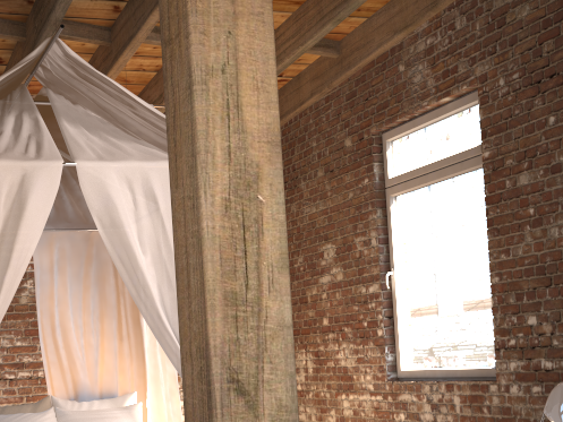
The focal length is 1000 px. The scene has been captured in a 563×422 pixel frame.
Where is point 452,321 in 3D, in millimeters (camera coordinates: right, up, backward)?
(1126, -732, -6607)

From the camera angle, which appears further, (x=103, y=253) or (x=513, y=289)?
(x=103, y=253)

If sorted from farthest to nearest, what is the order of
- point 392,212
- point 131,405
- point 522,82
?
1. point 392,212
2. point 131,405
3. point 522,82

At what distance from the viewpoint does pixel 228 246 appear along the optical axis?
3082mm

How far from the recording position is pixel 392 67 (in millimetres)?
7175

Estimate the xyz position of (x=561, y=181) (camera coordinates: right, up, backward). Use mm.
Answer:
(1503, 148, -5548)

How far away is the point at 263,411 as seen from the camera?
3043 millimetres

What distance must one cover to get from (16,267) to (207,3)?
6.04ft

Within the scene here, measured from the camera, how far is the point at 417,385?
22.3 ft

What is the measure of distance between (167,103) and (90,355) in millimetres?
3789

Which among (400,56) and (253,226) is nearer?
(253,226)

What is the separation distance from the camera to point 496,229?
605 centimetres

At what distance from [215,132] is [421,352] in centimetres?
417

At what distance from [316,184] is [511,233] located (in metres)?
2.55

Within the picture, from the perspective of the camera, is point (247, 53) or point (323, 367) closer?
point (247, 53)

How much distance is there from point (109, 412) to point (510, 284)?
273 cm

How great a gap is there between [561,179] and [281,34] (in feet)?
8.36

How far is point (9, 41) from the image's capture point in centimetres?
707

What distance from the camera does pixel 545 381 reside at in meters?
5.61

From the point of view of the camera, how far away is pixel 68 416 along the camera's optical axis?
6449 mm

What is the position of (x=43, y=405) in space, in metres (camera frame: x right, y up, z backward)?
(-1.60, -1.30, -6.55)

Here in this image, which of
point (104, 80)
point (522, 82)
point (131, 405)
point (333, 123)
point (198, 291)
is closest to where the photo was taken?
point (198, 291)

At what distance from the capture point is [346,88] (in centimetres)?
778
